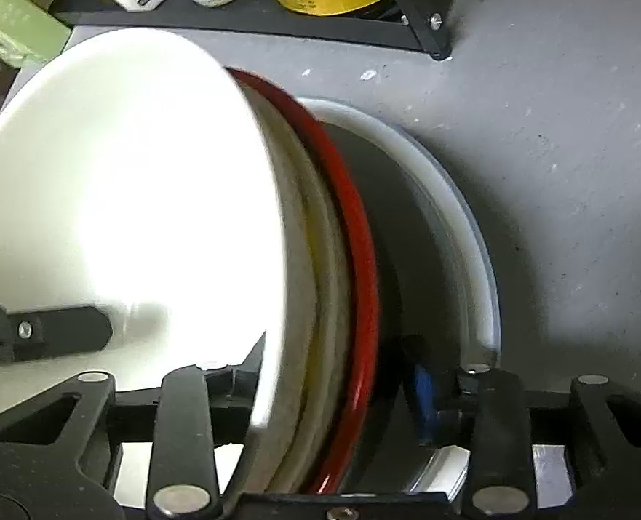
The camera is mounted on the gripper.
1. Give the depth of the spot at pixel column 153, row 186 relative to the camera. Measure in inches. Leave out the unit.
6.9
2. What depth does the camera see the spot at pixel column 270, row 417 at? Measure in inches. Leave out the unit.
3.5
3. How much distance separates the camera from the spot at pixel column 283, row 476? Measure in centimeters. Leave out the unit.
9.9
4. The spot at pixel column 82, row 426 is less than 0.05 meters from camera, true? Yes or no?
no
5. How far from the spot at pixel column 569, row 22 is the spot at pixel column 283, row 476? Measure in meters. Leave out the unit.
0.226
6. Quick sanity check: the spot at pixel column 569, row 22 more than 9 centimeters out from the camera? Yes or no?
yes
